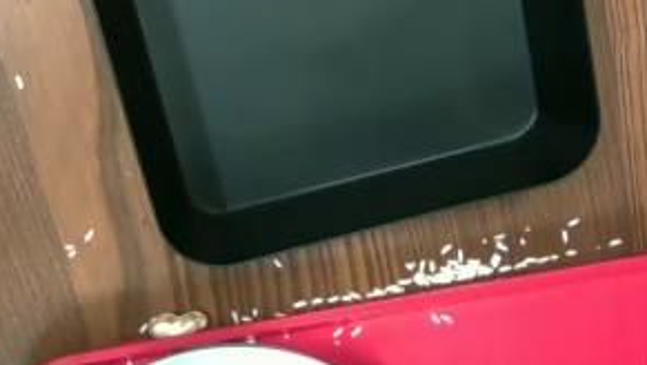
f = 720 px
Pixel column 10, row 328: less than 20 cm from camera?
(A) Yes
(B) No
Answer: B
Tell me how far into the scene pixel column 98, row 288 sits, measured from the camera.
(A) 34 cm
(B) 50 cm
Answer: A
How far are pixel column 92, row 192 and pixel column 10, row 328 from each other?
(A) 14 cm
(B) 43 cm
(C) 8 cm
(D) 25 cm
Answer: C
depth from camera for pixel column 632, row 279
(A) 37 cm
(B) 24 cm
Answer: A
